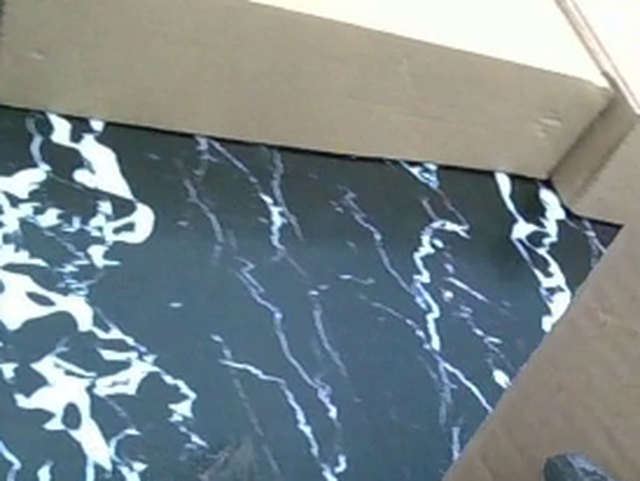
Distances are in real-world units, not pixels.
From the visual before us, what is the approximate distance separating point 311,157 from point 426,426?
13.4 cm

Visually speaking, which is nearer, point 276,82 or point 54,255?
point 54,255

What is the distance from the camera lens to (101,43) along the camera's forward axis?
1.096ft

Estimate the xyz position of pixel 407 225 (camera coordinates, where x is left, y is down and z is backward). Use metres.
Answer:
(-0.038, -0.006, -0.389)

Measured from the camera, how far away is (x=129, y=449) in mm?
265

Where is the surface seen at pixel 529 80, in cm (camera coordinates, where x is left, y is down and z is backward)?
(-9.2, -7.0, -40.3)

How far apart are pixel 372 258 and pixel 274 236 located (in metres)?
0.041

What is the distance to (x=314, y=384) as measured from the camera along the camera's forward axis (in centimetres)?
30.9

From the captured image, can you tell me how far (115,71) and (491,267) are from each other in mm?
170

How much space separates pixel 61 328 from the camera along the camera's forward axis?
286 millimetres

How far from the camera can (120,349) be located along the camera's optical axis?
0.288 metres

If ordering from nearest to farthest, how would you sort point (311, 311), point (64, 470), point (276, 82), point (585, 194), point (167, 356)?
point (64, 470) → point (167, 356) → point (311, 311) → point (276, 82) → point (585, 194)

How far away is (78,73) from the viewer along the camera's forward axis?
340 mm

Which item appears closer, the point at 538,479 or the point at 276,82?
the point at 538,479

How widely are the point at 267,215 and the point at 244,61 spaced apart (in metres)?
0.057

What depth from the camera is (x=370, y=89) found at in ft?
1.252

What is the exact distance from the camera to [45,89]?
34.3cm

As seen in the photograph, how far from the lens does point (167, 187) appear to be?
34.7 cm

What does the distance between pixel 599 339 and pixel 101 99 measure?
0.817 ft

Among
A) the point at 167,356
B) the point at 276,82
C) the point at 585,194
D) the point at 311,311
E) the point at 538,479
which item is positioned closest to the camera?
the point at 538,479

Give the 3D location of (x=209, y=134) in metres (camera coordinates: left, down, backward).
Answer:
(0.043, -0.041, -0.375)

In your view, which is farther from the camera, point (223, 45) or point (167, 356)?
point (223, 45)

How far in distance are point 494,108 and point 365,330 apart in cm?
13.2
